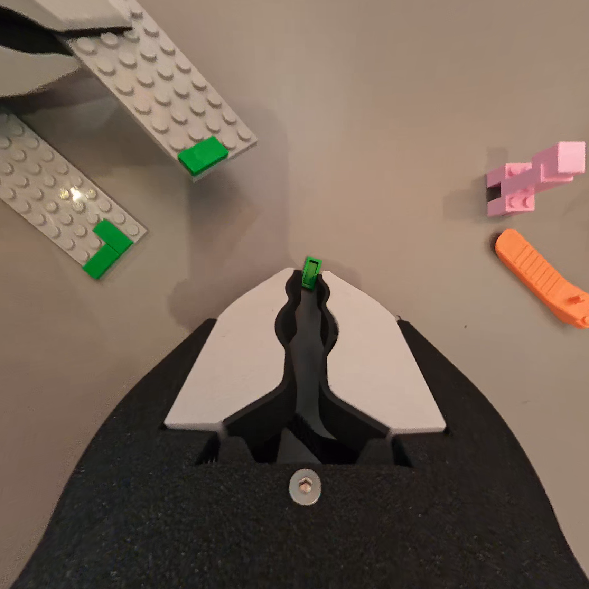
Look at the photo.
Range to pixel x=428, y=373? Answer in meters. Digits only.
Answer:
0.074
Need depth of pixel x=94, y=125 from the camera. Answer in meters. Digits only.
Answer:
0.137
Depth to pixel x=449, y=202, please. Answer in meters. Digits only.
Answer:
0.149
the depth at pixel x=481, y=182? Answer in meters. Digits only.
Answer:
0.150
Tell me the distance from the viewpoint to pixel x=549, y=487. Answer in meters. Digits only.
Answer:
0.161
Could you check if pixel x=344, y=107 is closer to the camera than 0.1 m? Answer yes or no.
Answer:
no
